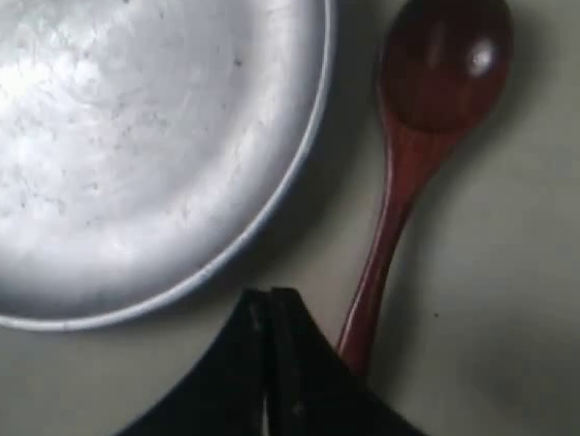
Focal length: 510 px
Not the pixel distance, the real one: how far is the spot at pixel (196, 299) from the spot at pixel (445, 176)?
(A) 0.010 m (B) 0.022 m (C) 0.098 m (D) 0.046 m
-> (C)
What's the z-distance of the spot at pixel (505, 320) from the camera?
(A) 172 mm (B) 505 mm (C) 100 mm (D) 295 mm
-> (A)
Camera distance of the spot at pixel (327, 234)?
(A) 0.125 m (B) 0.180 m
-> (B)
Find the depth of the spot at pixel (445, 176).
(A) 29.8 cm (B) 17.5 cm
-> (B)
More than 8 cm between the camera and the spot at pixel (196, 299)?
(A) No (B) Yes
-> (B)
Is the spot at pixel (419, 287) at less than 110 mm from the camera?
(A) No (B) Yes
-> (A)
